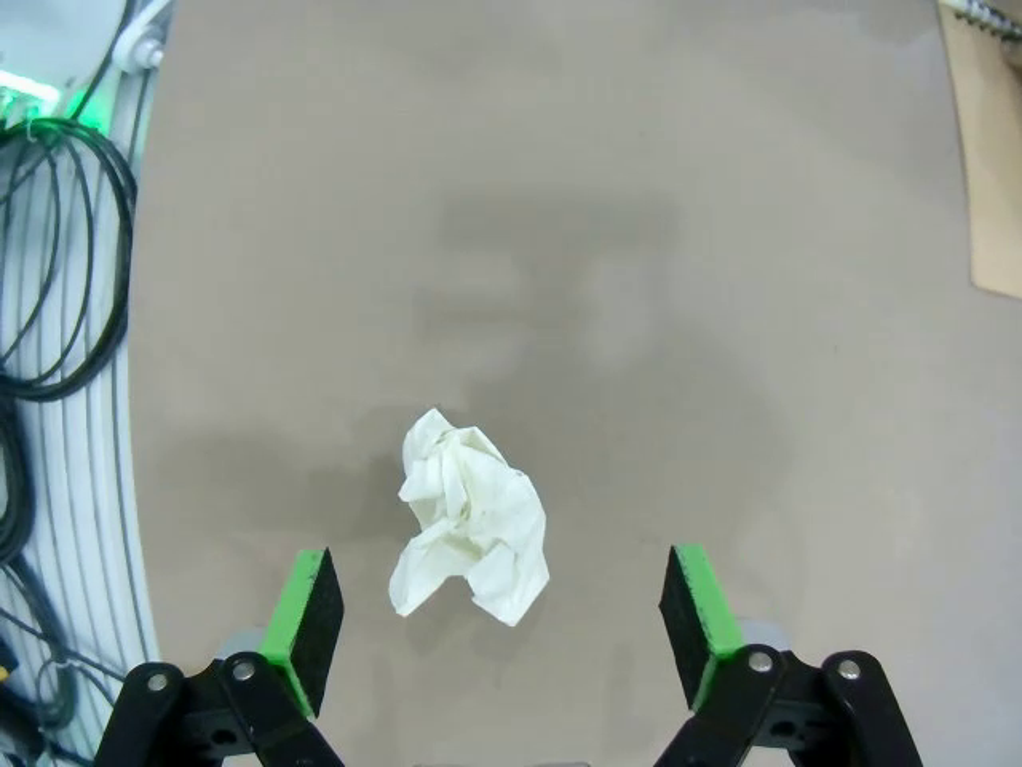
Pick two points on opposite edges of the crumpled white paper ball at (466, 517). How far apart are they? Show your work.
Actual size ≈ 4.3 cm
Edge pixels: (412, 512), (546, 525)
Size in the image = √((546 − 412)² + (525 − 512)²) = 135 px
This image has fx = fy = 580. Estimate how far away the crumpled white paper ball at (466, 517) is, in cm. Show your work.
Depth = focal length × actual size / size in the image = 580 × 4.3 / 135 = 18.5 cm
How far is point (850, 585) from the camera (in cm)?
19.9
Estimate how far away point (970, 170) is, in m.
0.179
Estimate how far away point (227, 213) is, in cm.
19.3
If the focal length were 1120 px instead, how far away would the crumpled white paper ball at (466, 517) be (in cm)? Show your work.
Depth = focal length × actual size / size in the image = 1120 × 4.3 / 135 = 35.7 cm
